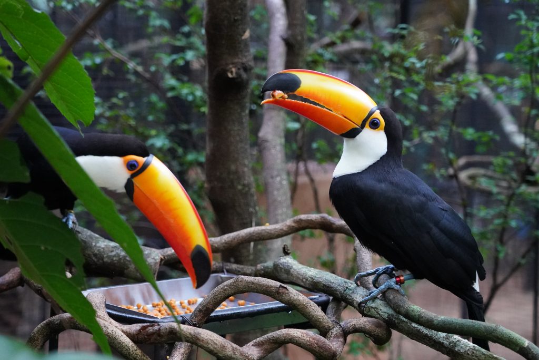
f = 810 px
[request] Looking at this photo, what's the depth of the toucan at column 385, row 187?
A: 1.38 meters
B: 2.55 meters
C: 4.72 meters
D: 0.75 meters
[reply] A
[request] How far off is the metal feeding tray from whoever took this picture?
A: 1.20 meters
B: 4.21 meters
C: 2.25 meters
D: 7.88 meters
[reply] A
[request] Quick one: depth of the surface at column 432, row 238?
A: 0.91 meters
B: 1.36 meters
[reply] B
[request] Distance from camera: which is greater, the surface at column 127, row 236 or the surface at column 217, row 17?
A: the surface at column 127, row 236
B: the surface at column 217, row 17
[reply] B
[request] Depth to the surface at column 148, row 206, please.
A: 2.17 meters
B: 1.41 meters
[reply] B
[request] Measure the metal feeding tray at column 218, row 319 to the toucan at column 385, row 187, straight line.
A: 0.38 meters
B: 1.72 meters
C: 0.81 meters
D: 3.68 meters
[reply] A
